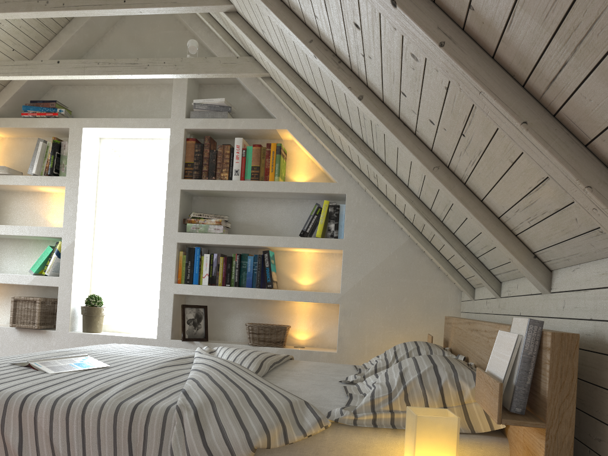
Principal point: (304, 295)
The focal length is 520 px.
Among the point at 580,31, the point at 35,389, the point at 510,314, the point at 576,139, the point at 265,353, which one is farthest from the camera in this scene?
the point at 265,353

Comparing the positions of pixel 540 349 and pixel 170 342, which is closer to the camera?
pixel 540 349

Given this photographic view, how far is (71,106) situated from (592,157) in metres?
3.69

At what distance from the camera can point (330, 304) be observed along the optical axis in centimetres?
329

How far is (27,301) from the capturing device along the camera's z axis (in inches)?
133

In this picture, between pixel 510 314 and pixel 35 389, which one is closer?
pixel 35 389

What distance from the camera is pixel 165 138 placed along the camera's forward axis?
3484mm

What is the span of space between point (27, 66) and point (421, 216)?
92.7 inches

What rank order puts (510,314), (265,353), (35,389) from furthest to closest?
1. (265,353)
2. (510,314)
3. (35,389)

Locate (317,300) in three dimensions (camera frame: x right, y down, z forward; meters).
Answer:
(0.08, 0.03, 3.10)

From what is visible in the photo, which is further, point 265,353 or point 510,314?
point 265,353

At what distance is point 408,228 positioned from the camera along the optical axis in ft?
8.36

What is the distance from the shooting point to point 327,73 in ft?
4.77

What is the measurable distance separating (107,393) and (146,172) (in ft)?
8.60

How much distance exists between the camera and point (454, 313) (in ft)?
9.75

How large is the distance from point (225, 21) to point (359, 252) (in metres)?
1.39

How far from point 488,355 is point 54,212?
3187 millimetres

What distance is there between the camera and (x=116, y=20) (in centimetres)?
355

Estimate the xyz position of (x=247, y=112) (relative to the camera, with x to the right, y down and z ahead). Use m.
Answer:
(-0.37, -1.20, 3.41)

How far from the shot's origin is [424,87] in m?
1.07

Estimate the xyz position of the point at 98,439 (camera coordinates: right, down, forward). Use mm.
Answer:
(-508, 356, 1292)

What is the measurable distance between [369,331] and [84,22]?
8.89 ft

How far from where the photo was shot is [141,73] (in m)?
2.74
